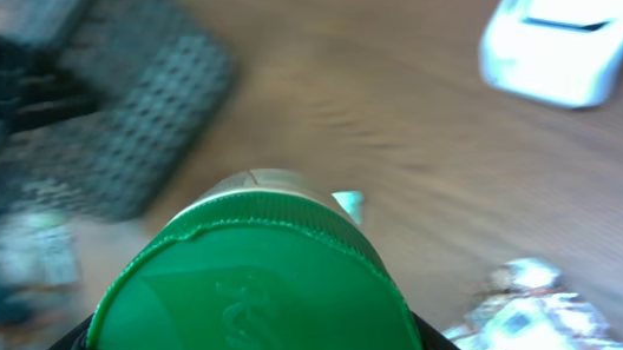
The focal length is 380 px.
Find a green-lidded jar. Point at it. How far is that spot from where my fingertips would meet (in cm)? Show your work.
Where the fingertips would meet: at (266, 330), depth ≈ 9.5 cm
Green-lidded jar: at (253, 315), depth ≈ 7.6 cm
Forward = object depth − fingertip depth = 7.6 − 9.5 = -1.9 cm
Right of the fingertips ≈ -0.3 cm
Down from the fingertips ≈ -1.0 cm
Total distance = √(forward² + right² + down²) = √((-1.9)² + (-0.3)² + (-1.0)²) = 2.2 cm
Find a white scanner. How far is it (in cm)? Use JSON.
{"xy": [565, 26], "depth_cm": 28.7}
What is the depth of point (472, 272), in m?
0.331
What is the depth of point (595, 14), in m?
0.277
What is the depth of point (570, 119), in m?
0.326
